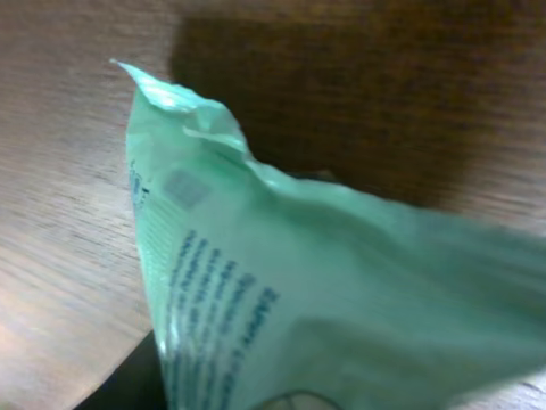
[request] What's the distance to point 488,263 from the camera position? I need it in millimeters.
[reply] 69mm
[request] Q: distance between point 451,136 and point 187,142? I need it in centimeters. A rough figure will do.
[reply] 5cm
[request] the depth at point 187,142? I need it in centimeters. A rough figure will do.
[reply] 8cm
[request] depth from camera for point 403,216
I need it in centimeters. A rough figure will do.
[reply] 7cm
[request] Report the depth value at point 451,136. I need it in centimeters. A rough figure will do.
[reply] 7cm
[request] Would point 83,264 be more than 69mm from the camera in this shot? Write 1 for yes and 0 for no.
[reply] 1
